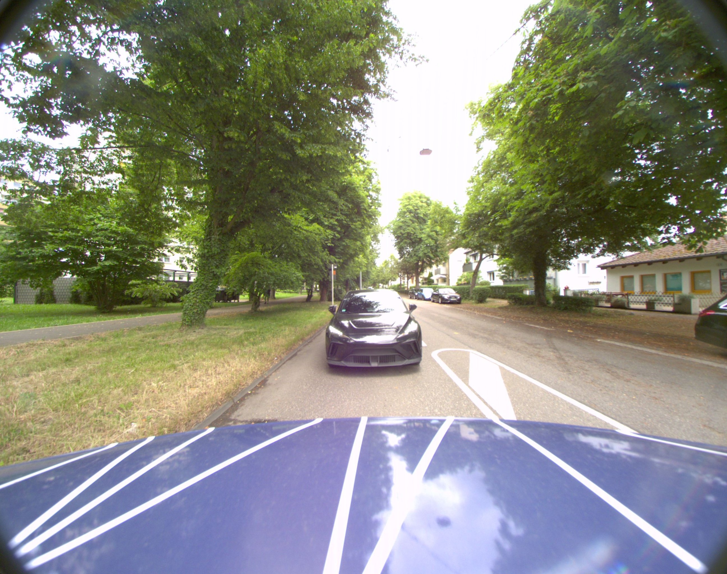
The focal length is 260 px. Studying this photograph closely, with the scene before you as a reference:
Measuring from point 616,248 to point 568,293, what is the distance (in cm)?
635

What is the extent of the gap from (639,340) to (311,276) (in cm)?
1354

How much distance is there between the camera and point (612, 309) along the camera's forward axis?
48.4 feet

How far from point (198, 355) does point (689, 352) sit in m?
11.2

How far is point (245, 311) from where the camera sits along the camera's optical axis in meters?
15.6

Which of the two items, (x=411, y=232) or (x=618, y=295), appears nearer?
(x=618, y=295)

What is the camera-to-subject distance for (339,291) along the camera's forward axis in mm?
26794

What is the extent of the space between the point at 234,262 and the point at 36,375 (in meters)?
7.14

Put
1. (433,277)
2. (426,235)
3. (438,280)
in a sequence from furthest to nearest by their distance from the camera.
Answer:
1. (438,280)
2. (433,277)
3. (426,235)

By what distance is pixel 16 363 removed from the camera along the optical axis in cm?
493

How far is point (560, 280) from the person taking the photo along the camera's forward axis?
21.9 metres

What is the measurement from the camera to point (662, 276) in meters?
14.7

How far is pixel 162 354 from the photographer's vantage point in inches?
211

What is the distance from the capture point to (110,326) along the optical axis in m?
9.49

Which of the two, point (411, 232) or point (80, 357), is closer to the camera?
point (80, 357)

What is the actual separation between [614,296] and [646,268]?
236 cm

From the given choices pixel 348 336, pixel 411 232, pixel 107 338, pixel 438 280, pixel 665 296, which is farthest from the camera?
pixel 438 280

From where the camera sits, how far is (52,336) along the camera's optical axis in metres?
7.53

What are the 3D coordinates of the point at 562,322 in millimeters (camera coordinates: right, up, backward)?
(8528, -1401, -11024)

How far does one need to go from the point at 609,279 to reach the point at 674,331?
1172 centimetres

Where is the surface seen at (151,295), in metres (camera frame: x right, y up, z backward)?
(-14.56, -0.39, -17.42)

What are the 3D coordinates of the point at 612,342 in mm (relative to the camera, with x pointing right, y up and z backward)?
(6986, -1472, -7215)

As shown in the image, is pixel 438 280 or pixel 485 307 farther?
pixel 438 280
